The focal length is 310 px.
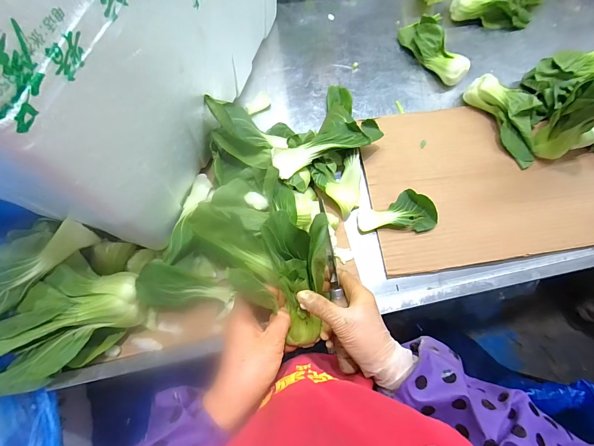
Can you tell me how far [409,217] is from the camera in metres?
0.476

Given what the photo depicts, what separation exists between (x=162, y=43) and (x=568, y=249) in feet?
2.046

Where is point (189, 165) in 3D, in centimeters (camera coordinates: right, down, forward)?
(-15.4, -8.3, 44.3)

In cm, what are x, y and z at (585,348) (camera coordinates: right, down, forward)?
(103.5, 45.0, 106.6)

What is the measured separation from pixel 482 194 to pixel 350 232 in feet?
0.749

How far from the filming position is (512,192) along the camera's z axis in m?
0.490

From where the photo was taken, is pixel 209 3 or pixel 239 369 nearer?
pixel 239 369

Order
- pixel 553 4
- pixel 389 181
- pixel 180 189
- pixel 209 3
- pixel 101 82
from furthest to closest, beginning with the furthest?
pixel 553 4, pixel 389 181, pixel 180 189, pixel 209 3, pixel 101 82

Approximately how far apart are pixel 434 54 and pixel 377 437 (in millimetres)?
600

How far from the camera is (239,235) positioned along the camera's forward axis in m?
0.415

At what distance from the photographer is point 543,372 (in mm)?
1064

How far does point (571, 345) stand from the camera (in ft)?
3.532

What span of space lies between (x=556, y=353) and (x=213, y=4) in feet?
4.814

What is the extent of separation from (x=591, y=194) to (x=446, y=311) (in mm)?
675

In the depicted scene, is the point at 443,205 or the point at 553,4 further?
the point at 553,4

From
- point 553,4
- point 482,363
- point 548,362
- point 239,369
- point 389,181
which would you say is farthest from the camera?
point 548,362

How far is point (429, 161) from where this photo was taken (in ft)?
1.686

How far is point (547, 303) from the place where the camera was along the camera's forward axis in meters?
1.081

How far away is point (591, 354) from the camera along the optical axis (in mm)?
1060

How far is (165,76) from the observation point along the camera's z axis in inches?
12.62

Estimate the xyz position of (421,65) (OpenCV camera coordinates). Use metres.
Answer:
(0.241, -0.305, 0.581)

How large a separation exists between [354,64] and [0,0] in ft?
1.718

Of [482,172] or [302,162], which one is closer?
[302,162]
